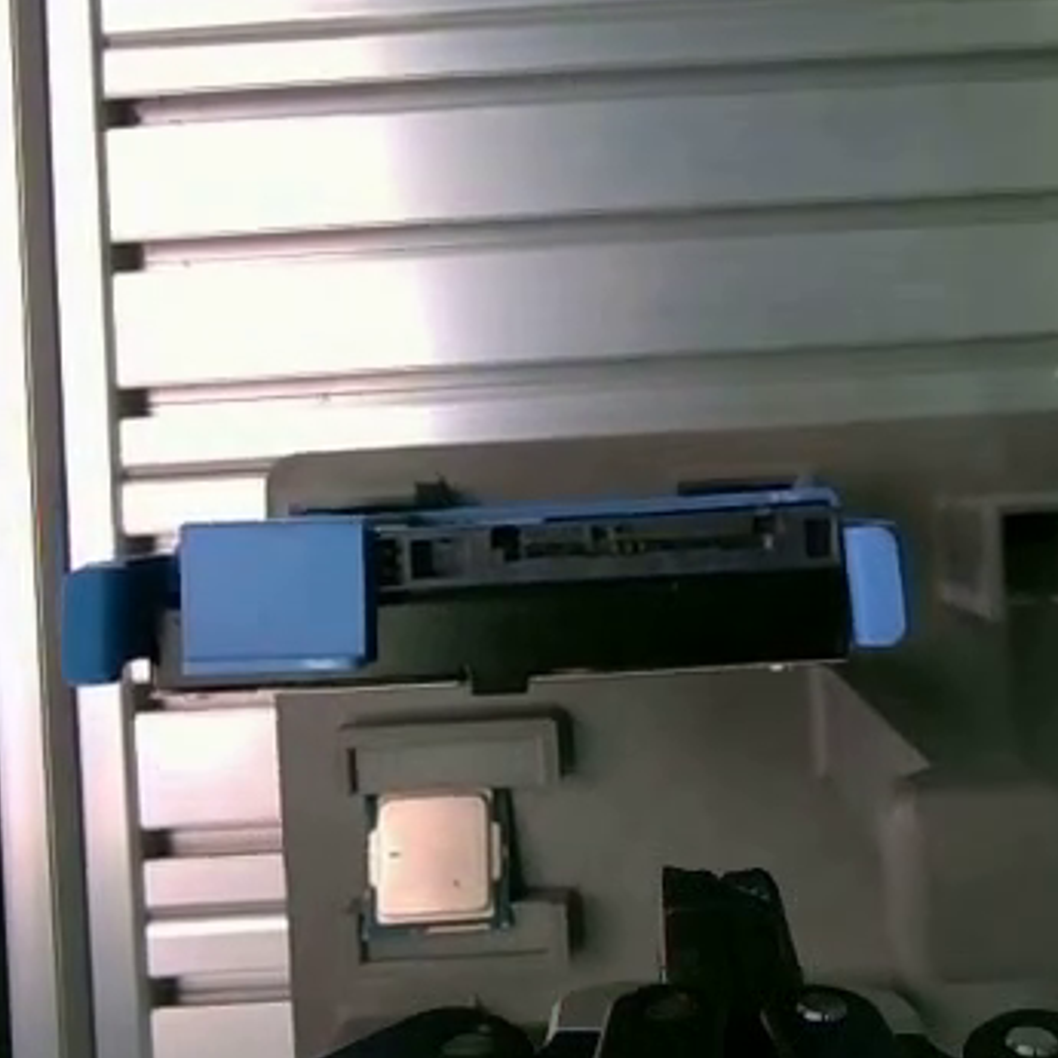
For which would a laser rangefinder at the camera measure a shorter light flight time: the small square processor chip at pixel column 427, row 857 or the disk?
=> the disk
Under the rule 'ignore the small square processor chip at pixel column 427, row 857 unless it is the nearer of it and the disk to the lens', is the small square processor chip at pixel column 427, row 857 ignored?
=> yes
